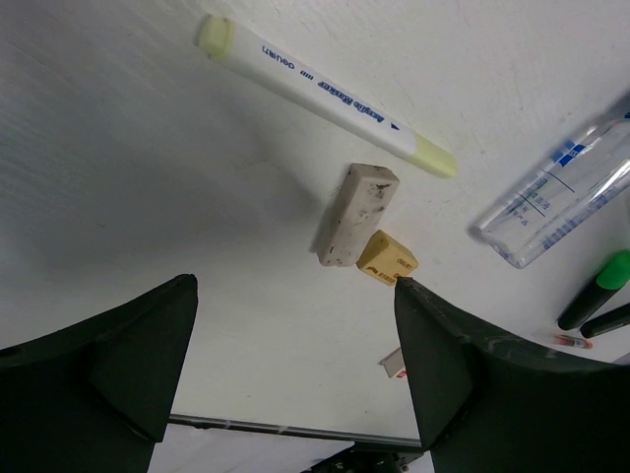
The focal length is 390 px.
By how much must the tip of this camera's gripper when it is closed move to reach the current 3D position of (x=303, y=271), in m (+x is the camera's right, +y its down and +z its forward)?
(0.003, 0.000, 0.061)

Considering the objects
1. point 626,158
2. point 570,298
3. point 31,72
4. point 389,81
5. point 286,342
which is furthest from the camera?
point 570,298

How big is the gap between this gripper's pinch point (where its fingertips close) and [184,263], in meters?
0.061

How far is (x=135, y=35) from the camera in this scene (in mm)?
112

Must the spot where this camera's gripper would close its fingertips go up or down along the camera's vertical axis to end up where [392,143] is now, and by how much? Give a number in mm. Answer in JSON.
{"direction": "up", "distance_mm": 56}

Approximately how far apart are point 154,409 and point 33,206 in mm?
87

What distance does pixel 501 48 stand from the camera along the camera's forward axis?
0.153 meters

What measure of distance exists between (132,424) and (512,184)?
212 millimetres

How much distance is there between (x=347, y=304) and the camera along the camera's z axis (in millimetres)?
247

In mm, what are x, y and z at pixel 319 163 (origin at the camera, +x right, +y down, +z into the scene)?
(5, -33, 164)

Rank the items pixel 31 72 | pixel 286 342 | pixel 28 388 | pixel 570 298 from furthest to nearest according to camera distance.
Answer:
pixel 570 298 > pixel 286 342 > pixel 31 72 > pixel 28 388

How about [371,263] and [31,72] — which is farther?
[371,263]

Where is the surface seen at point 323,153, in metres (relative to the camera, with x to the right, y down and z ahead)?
(0.007, -0.036, 0.161)

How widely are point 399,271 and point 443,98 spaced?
0.312ft

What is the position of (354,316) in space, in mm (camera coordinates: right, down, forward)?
(32, 51, 259)

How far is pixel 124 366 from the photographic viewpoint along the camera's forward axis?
0.303 ft

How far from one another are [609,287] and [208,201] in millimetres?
349

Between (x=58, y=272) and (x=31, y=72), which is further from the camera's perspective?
(x=58, y=272)

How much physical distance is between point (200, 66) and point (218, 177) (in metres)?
0.043

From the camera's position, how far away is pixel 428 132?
17.1 cm

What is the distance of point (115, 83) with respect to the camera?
119 mm

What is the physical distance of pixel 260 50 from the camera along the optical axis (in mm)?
124

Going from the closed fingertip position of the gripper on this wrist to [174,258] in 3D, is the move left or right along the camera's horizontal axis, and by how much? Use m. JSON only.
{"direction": "left", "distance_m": 0.055}

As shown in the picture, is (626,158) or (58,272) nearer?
(58,272)

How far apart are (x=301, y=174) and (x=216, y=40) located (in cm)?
6.4

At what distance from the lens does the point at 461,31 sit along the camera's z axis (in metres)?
0.142

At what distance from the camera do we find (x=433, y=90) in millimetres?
156
